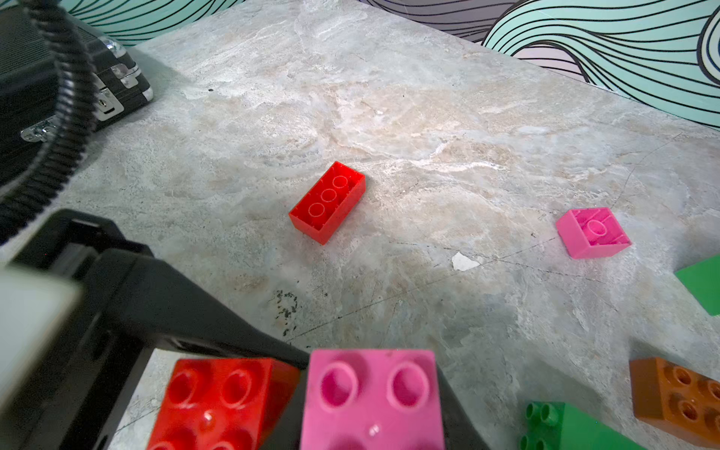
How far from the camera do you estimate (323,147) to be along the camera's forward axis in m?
0.259

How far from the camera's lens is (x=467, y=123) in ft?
0.929

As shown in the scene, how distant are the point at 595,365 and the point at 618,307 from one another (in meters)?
0.050

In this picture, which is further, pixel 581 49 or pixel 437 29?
pixel 437 29

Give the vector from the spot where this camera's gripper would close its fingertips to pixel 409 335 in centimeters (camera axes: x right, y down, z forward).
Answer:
(2.8, 2.0, 7.5)

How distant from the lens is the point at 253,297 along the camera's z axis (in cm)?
18.3

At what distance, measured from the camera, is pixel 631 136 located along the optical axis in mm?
277

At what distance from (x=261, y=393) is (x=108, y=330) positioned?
0.050 metres

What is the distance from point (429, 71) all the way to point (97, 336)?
14.75 inches

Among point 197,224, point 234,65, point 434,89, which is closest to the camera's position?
point 197,224

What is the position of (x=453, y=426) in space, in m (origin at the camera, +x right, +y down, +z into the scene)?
(0.021, 0.047, 0.062)

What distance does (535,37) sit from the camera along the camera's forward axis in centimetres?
36.5

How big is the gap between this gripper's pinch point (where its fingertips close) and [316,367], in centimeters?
4.3

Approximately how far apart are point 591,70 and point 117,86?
594 mm

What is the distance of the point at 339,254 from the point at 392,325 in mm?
63

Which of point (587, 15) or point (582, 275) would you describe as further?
point (587, 15)

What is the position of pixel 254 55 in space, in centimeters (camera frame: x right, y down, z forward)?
(-15.9, -21.9, 35.5)

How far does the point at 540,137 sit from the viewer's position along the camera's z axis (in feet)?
0.899

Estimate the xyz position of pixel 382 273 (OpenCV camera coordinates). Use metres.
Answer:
(0.012, 0.036, 0.191)

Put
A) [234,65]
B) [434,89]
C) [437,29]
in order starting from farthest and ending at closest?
[437,29], [234,65], [434,89]

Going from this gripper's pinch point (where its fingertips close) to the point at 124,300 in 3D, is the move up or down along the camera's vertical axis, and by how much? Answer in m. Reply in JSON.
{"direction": "up", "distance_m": 0.029}

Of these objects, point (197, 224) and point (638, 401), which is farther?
point (197, 224)

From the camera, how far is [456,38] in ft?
1.256

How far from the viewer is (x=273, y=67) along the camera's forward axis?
33.7cm

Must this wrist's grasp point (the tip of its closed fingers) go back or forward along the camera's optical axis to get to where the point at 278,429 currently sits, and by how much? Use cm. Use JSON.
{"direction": "back", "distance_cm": 3.3}

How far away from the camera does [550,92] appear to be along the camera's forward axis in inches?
12.43

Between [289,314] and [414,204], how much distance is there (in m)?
0.131
